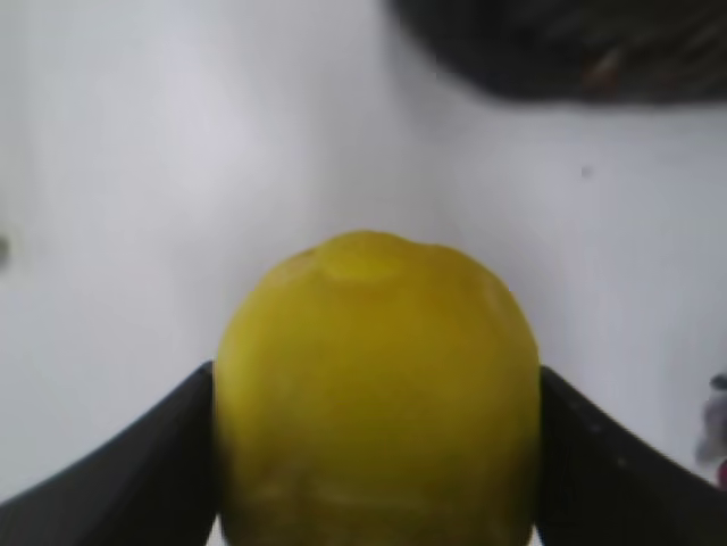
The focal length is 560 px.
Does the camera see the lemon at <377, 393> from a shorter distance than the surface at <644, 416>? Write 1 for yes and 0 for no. 1
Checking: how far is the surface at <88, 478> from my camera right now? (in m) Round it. about 0.08 m
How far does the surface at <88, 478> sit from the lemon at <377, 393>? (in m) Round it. about 0.04 m
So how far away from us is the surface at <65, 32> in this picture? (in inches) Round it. about 8 in
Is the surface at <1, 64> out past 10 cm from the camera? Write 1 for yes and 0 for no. 1
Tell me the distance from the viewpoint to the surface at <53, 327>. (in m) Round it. about 0.23 m
